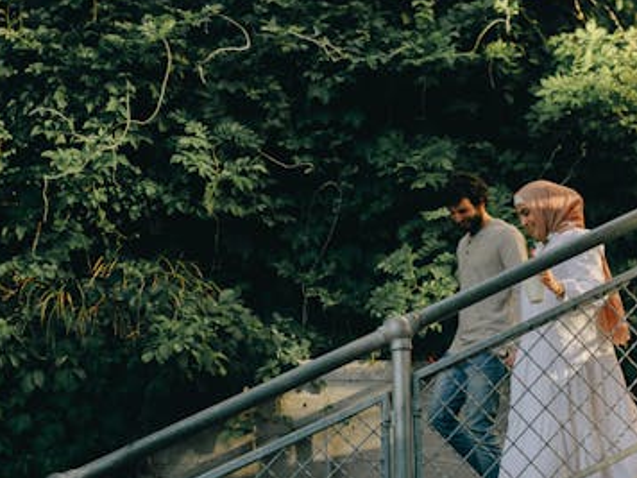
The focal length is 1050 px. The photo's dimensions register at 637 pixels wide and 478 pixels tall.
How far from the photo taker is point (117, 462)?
14.9 ft

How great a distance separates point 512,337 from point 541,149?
3107mm

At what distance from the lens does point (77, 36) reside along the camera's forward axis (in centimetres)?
691

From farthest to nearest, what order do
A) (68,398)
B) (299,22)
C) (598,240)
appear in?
(299,22)
(68,398)
(598,240)

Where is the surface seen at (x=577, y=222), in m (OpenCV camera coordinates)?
(1.22, -0.07, 5.19)

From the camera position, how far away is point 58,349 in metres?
6.08

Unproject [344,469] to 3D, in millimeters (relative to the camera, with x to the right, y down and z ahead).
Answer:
(151, 1370, 6279)

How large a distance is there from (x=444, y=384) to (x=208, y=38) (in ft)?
10.2

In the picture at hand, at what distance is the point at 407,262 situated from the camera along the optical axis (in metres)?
6.89

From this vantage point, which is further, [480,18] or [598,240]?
[480,18]

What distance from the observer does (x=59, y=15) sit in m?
6.98

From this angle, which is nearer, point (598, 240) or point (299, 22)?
point (598, 240)

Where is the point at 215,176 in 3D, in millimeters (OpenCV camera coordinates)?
(-666, -405, 6790)

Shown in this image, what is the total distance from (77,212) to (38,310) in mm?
778

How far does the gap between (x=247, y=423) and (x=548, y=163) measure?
2684mm

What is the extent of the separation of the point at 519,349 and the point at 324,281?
2.33 m

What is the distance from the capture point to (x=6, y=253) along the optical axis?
6.73 metres

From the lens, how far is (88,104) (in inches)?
266

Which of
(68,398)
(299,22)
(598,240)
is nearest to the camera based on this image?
(598,240)

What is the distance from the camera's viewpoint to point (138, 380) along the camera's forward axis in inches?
247

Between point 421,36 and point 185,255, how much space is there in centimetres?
216

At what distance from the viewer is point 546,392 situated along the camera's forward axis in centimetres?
488
